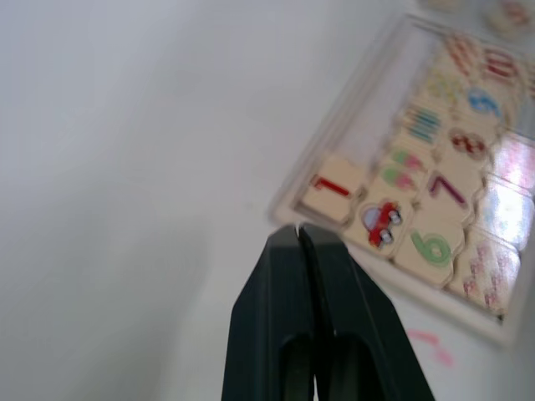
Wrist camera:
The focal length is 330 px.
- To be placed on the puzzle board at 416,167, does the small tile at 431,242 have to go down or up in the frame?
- Up
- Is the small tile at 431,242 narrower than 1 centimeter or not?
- No
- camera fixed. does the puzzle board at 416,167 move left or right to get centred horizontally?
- Left
